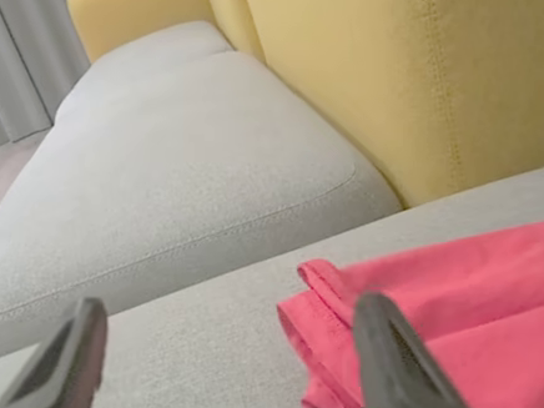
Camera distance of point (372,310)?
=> 10.4 centimetres
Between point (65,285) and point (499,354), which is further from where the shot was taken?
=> Point (65,285)
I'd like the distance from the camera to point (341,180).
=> 68.5 centimetres
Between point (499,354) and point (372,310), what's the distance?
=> 16.8 centimetres
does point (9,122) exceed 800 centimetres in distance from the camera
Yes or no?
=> No
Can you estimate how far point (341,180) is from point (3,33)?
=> 347.3 centimetres
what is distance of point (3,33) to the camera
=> 358.3 centimetres
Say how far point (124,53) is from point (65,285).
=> 195.7 centimetres
